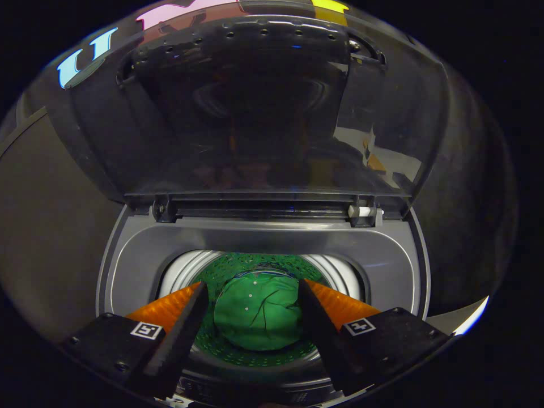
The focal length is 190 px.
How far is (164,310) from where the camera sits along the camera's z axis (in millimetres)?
82

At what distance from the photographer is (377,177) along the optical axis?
0.17 metres

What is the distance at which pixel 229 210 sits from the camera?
20.7cm

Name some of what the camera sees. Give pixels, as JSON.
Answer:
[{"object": "lid", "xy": [254, 113]}, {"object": "green cloth", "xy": [256, 317]}, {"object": "washing machine", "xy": [260, 238]}, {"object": "drum", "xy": [181, 272]}]

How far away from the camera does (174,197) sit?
0.20 m

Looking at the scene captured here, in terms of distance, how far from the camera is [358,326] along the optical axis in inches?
2.50

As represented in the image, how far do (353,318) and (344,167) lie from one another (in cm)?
14.0

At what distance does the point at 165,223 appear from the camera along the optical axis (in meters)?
0.19

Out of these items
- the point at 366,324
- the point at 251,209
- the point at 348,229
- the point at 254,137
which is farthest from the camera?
the point at 251,209

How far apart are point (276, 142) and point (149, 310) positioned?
16.7 centimetres

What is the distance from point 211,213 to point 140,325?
16.0 cm

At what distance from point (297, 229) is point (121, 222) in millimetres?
231

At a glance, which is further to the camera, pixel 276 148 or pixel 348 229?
pixel 348 229

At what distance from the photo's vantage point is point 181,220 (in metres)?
0.20

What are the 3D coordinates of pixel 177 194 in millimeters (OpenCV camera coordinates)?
(-108, -14, 194)

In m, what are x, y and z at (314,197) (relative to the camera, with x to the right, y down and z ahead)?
(0.045, -0.008, 0.193)

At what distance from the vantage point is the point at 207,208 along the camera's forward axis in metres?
0.21

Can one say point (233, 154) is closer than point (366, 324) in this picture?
No
